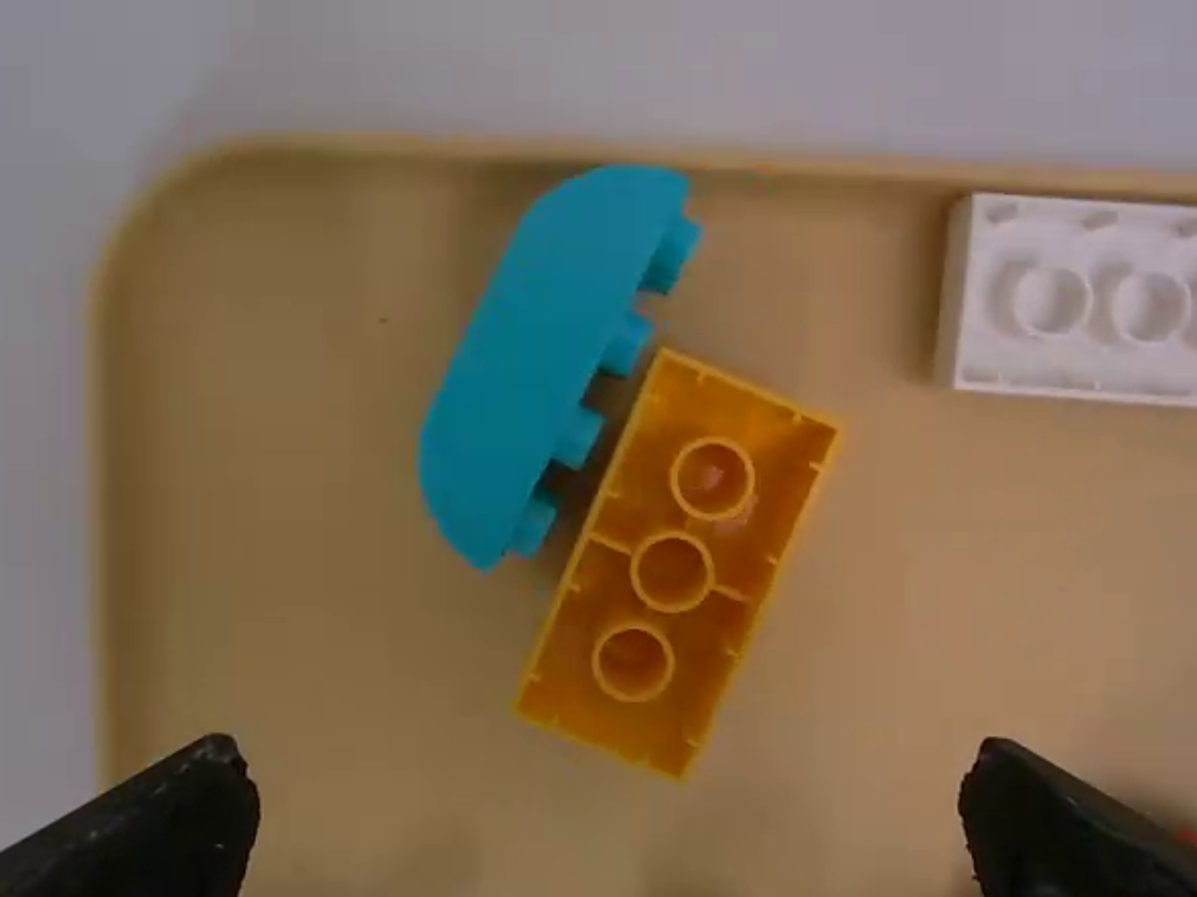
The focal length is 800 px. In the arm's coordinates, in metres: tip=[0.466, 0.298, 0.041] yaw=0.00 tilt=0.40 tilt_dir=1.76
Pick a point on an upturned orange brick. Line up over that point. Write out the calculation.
Upturned orange brick: pixel (676, 569)
Going straight down, the gripper lands at: (621, 689)
Offset right in the image ≈ 0.010 m
Offset up in the image ≈ 0.019 m
Image right, in the arm's axes = (cos(yaw), sin(yaw)) = (cos(0.00), sin(0.00)) = (1.000, 0.000)
Image up, in the arm's axes = (-sin(yaw), cos(yaw)) = (0.000, 1.000)
Move = offset right × image right + offset up × image up = 0.010 × (1.000, 0.000) + 0.019 × (0.000, 1.000) = (0.010, 0.019) m
Target = tip + move = (0.466, 0.298) + (0.010, 0.019) = (0.476, 0.317) m
Length of the move = √(0.010² + 0.019²) = 0.021 m
Lined up already (within 0.02 m)? 0.021 ≥ 0.02, so no
